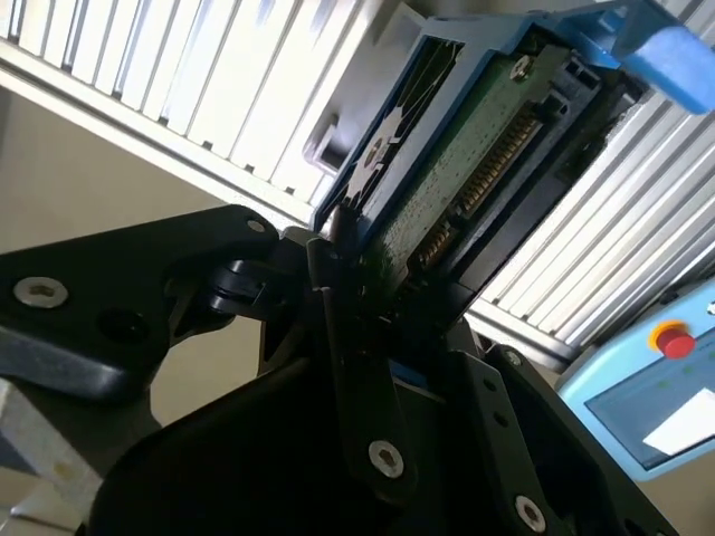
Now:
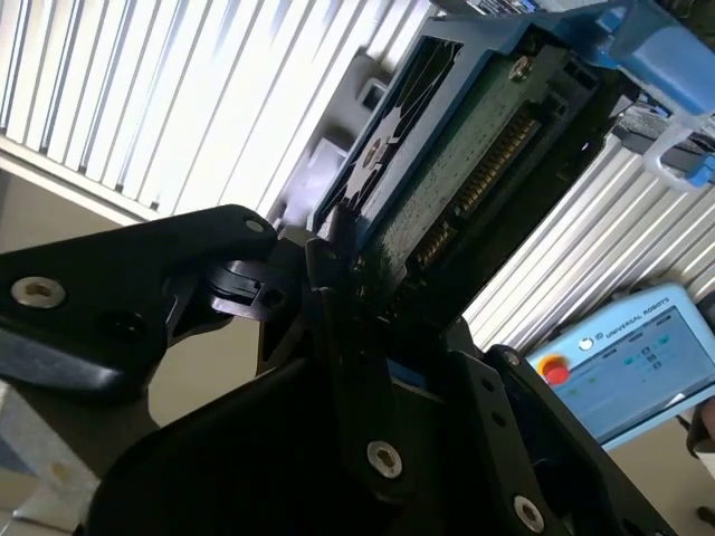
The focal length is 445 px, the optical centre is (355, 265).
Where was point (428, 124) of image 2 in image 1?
moved
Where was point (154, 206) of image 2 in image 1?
[163, 121]
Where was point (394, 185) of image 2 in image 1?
moved
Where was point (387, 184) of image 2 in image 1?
moved
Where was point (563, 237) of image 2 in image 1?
[696, 162]
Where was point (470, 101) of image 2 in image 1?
on the gripper
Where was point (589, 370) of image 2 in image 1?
[709, 341]
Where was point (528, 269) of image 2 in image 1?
[644, 207]
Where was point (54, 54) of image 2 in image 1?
out of view
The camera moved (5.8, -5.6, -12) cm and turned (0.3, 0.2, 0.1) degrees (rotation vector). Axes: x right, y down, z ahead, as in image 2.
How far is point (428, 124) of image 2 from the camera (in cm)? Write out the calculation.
In image 1: it moved, so can't triangulate
Estimated depth ≈ 12.4 cm
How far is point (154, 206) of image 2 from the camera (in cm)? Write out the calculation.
In image 1: (163, 121)
Lens distortion: small
With the camera's turn undone = (163, 121) rotated by (-0.3, -0.2, -0.1) degrees = (161, 124)
Disparity in y = 124 - 206 = -82 px
Pixels from centre = 124 - 265 = -141 px
Depth = (focal length × move down - pixels from centre × move ahead) / disparity = (445 × (-5.6) - (-141) × (-12)) / (-82) = (-2492 - 1692) / (-82) = -4184 / (-82) = 51.0 cm
